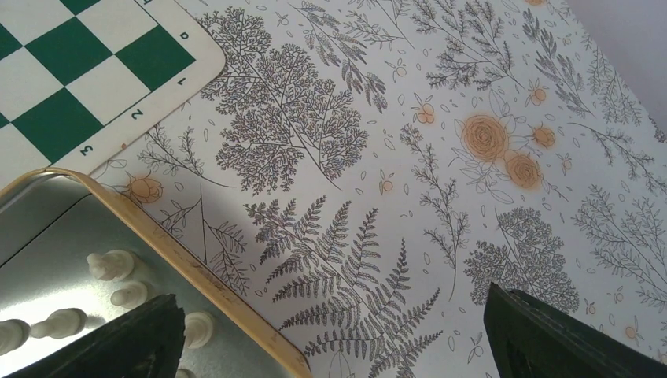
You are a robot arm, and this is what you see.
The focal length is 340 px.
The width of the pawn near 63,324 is 1.5 centimetres.
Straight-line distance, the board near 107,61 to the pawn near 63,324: 16.6 centimetres.
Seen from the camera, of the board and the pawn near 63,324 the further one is the board.
